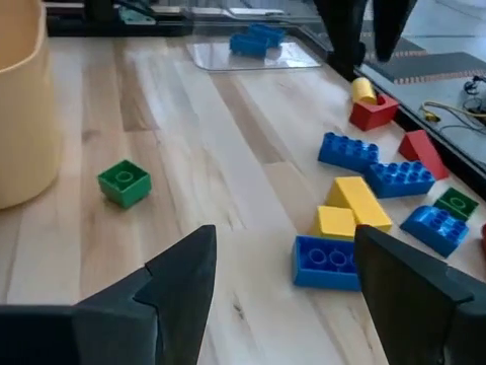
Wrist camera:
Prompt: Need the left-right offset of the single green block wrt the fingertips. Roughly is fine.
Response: Probably 122 millimetres left.

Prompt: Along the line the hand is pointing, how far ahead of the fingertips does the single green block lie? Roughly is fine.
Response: The single green block is 165 millimetres ahead.

